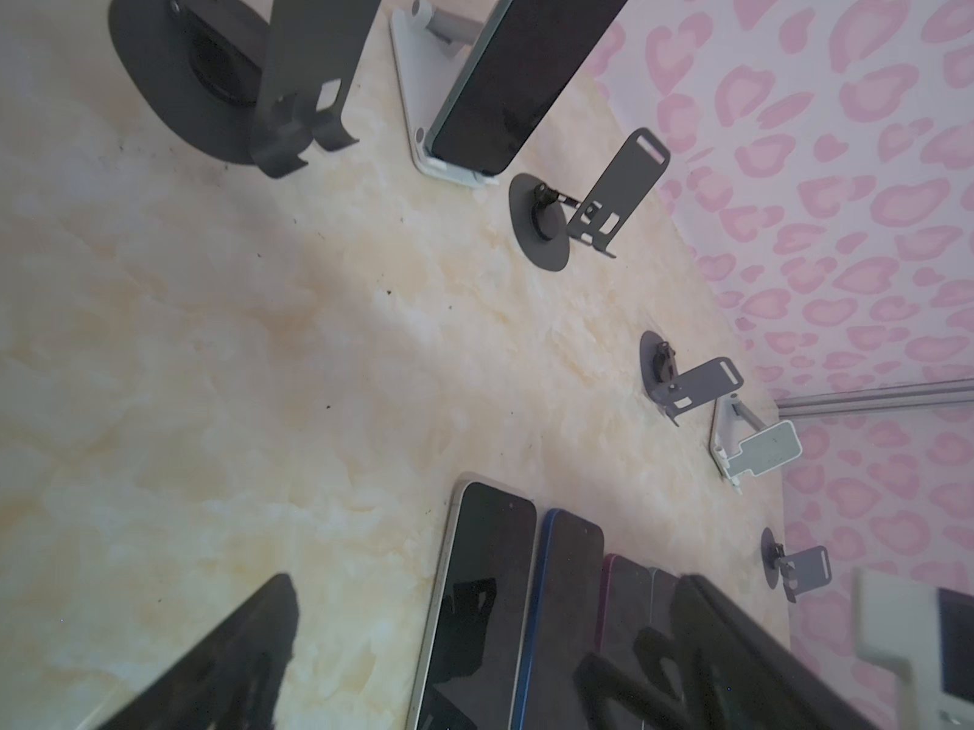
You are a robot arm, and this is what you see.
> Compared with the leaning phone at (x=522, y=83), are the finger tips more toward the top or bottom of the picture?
bottom
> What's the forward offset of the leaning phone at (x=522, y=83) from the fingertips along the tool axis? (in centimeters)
22.9
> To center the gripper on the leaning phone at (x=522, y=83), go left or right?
right
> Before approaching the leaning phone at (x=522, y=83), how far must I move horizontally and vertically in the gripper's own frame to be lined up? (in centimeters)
2.7 to the right; 11.9 up
